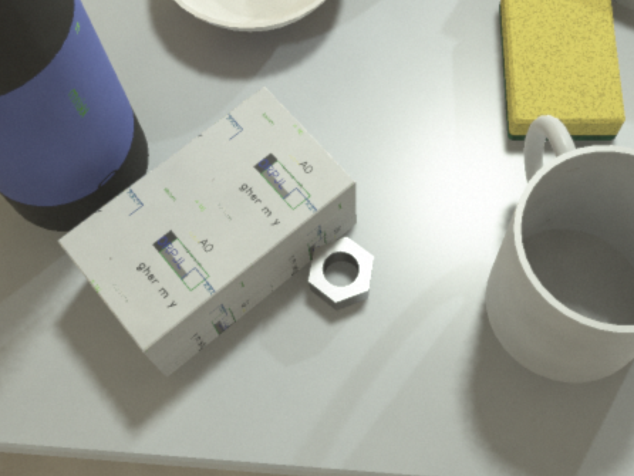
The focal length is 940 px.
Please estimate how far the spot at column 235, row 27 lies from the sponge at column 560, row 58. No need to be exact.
188 mm

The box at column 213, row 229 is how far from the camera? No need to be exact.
467 mm

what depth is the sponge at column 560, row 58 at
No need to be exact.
532 mm

